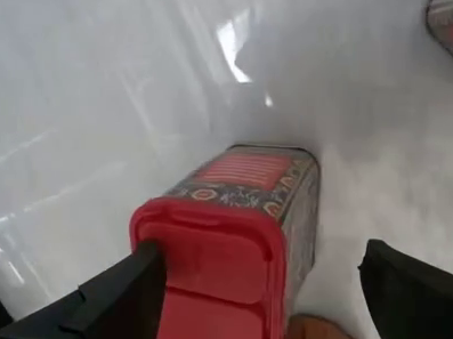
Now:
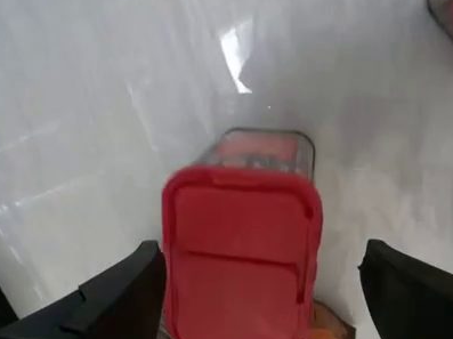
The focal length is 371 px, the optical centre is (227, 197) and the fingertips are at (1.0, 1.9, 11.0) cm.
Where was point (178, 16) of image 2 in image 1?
[171, 12]
